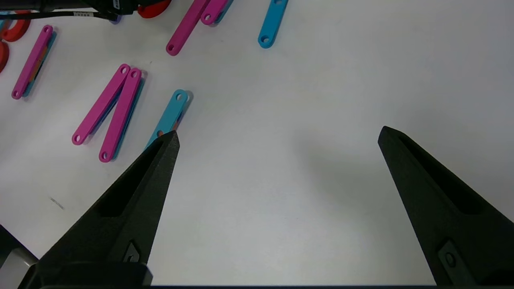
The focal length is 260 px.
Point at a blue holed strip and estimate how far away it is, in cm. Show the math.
Position in the image: (54, 34)
Endpoints: (24, 97), (55, 32)
Size in the image = √((55 − 24)² + (97 − 32)²) = 72 px
Actual size ≈ 11.6 cm
Distance = focal length × actual size ÷ size in the image = 260 × 11.6 ÷ 72 = 41.9 cm
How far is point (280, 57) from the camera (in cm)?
29.9
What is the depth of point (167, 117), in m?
0.31
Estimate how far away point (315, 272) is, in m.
0.24
